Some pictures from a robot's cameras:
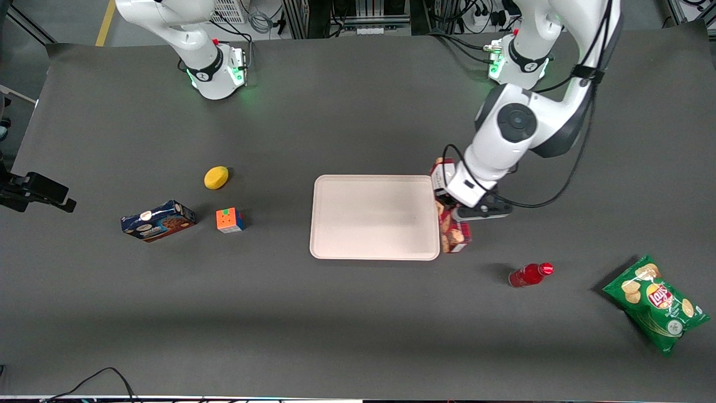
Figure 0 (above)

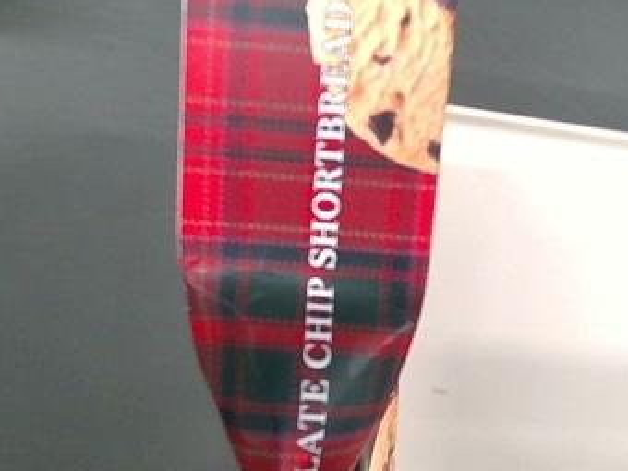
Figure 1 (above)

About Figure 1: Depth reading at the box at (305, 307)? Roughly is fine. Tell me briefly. Depth: 11 cm.
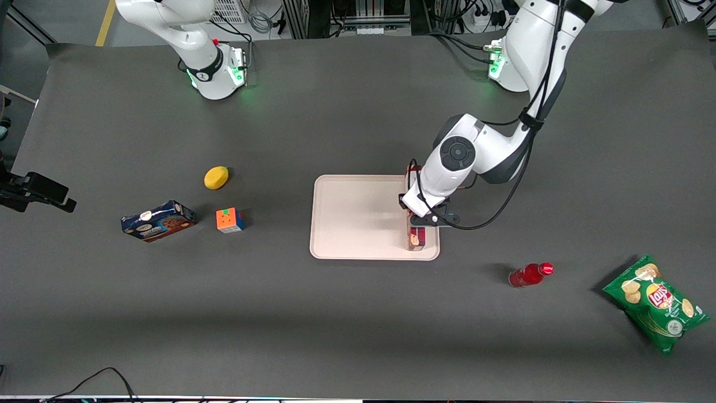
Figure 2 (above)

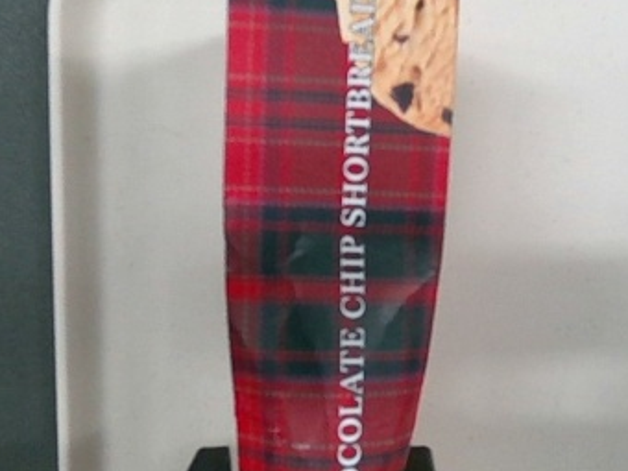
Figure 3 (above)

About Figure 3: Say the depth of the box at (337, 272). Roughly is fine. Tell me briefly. 12 cm, roughly.
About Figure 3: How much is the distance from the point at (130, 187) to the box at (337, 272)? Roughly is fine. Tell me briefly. I'd say 10 cm.
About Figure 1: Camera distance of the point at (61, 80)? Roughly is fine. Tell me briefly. Around 30 cm.
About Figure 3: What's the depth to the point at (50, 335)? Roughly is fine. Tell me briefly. 21 cm or so.
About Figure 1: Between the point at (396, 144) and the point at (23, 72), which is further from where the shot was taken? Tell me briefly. The point at (23, 72) is deeper.
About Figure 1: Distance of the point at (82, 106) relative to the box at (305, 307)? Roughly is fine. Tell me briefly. I get 23 cm.
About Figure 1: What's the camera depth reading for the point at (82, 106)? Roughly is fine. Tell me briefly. That's 31 cm.
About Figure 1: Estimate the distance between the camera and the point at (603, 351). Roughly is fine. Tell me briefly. 33 cm from the camera.
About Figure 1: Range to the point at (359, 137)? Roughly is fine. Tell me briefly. Estimated at 10 cm.
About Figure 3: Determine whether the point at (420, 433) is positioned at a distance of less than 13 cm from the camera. Nope
